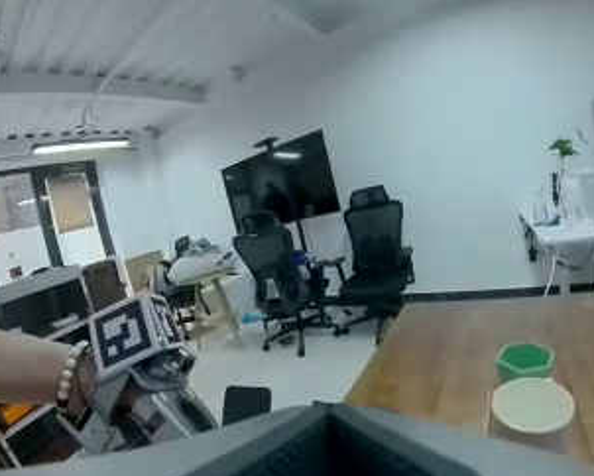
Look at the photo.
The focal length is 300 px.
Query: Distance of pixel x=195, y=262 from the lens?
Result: Estimated at 237.1 centimetres.
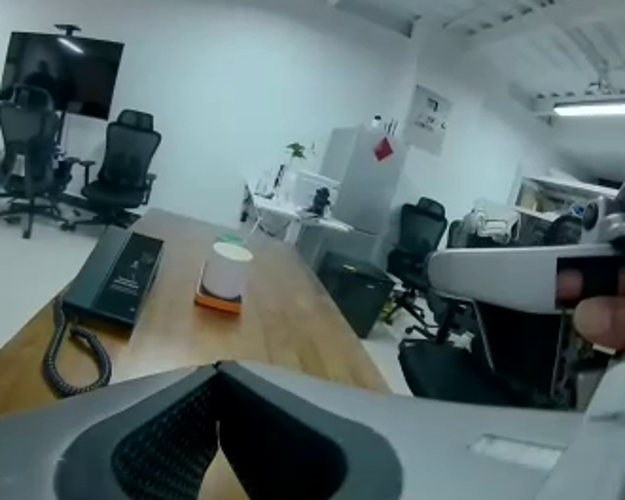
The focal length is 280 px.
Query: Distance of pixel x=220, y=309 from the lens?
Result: Estimated at 51.7 centimetres.
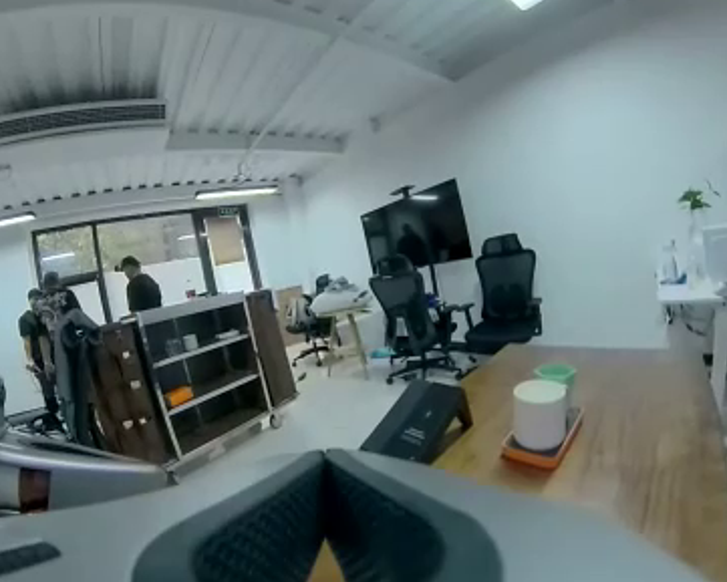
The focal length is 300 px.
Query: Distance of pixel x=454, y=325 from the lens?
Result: Estimated at 250.2 centimetres.
